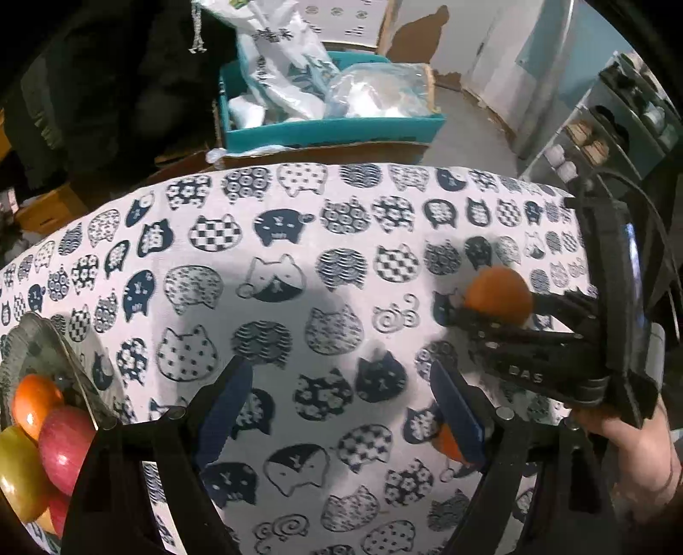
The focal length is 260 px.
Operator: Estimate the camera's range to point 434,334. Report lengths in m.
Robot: 0.204 m
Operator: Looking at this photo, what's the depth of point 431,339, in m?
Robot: 0.202 m
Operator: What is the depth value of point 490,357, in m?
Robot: 0.133 m
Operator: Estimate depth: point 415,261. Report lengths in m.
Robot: 0.222 m
